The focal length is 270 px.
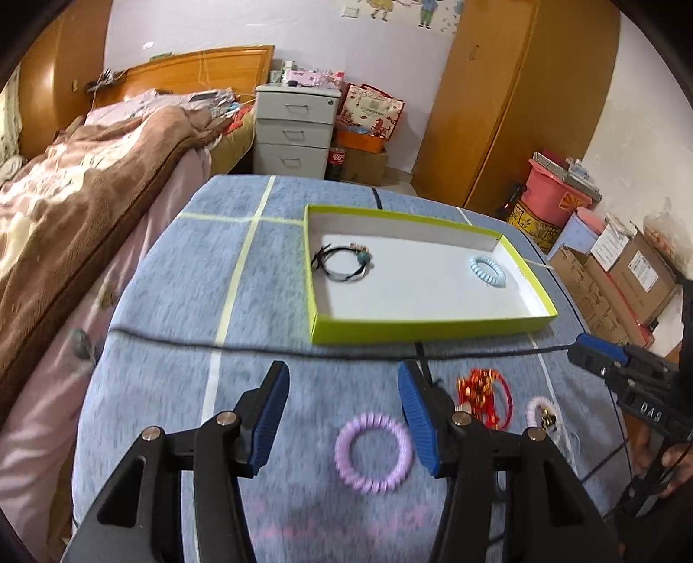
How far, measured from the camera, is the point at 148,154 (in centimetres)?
48.5

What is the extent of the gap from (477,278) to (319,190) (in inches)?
9.56

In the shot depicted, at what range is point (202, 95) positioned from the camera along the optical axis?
3.262ft

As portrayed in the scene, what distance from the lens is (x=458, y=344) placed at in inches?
8.72

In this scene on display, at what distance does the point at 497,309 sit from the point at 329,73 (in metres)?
1.550

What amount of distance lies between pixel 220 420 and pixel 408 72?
1877mm

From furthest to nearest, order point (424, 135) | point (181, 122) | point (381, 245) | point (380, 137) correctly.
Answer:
1. point (424, 135)
2. point (380, 137)
3. point (181, 122)
4. point (381, 245)

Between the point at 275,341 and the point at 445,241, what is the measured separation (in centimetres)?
25.0

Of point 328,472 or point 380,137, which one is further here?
point 380,137

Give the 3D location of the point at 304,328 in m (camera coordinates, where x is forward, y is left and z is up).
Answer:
(0.205, 0.029, -0.023)

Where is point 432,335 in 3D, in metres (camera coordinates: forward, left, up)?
(0.207, -0.073, -0.030)

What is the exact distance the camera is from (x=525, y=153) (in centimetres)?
80.9

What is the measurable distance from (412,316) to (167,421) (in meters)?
0.212

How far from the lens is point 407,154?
162.7 cm

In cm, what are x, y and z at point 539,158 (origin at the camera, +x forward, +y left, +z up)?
(77.7, -83.0, 59.0)

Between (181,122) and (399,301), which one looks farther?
(181,122)

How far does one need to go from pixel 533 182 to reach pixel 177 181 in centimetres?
127.4

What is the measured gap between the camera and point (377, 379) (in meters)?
0.187

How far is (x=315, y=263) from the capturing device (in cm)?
24.9

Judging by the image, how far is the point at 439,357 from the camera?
0.687 feet

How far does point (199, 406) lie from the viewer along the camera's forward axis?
144mm

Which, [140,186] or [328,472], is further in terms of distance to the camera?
[140,186]

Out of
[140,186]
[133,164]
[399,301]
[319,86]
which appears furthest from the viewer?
[319,86]
